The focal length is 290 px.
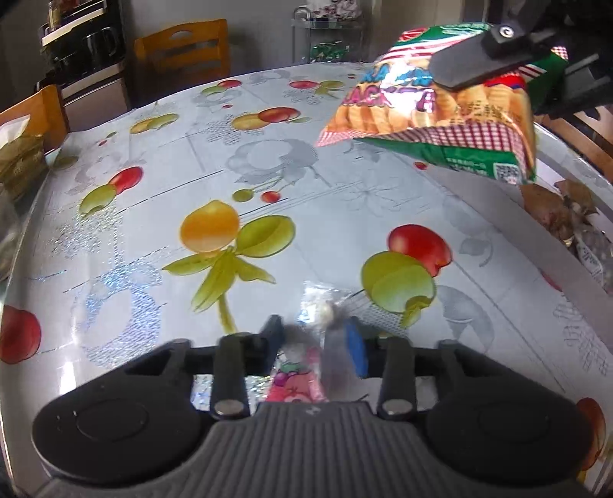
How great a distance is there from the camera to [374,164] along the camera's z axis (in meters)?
0.295

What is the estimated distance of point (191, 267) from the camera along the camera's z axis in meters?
0.203

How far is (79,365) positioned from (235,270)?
0.471 ft

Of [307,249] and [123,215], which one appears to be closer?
[307,249]

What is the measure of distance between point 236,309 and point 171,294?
5.3 cm

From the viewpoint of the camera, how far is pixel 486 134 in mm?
83

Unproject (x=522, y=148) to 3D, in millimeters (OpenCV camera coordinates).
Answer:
(73, -37, 72)

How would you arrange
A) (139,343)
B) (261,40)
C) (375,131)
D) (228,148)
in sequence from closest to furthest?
1. (375,131)
2. (139,343)
3. (228,148)
4. (261,40)

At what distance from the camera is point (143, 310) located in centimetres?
17.7

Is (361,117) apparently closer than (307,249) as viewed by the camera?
Yes

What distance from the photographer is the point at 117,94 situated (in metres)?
0.731

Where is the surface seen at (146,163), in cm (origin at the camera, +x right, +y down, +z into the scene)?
(-20.6, -11.7, 30.2)

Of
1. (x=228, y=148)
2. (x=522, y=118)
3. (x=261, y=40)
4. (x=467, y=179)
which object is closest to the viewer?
(x=522, y=118)

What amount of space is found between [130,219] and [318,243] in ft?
0.610

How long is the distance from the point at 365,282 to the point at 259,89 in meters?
0.448

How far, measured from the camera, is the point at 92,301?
177 mm

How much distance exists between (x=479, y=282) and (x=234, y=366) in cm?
19.9

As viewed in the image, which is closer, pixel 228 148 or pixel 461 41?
pixel 461 41

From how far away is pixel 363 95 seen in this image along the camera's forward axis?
0.121 meters

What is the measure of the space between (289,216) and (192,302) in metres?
0.107

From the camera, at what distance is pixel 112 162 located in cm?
31.1

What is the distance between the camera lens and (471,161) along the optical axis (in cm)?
9.5

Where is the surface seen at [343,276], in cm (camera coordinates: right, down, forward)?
(2.3, 1.4, 20.2)
